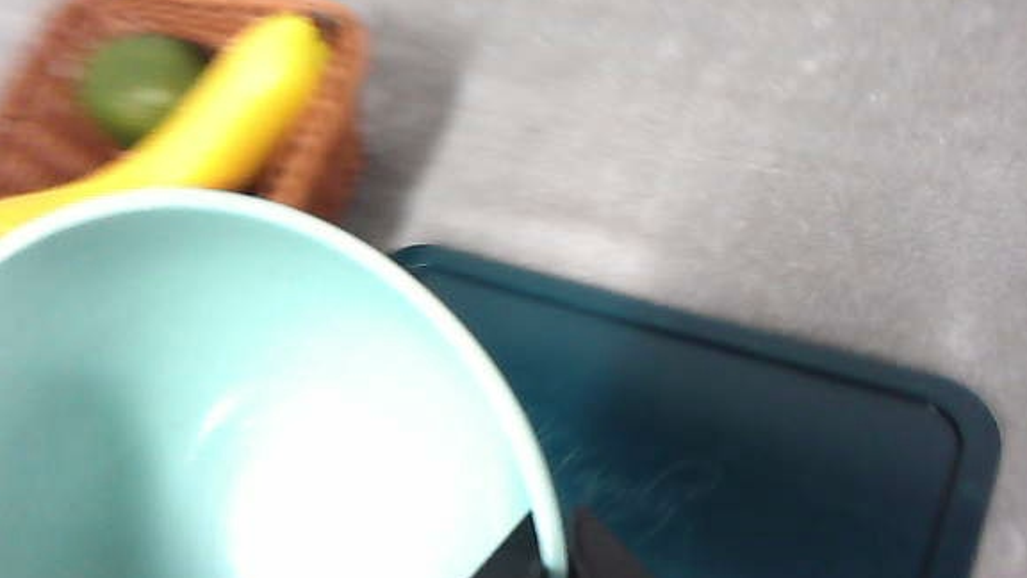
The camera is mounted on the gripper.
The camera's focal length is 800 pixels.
[INFO] distance from camera to the green fruit at (132, 79): 14.9 in
[INFO] true width of the green fruit at (132, 79): 2.2 in
